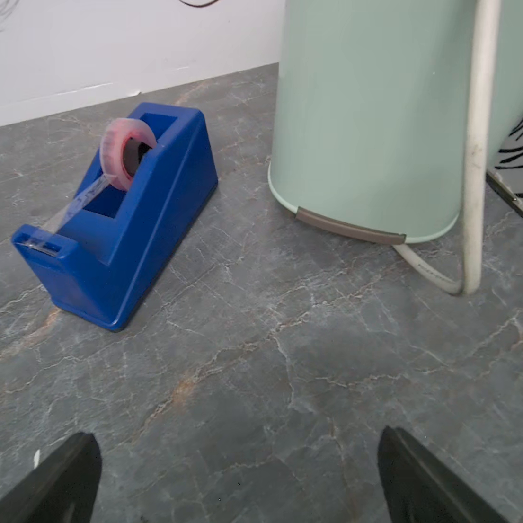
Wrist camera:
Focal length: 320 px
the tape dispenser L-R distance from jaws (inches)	left by 3
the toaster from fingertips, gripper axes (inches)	right by 3, up by 3, forward by 4
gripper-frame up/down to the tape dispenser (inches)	up by 1
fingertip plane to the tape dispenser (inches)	5
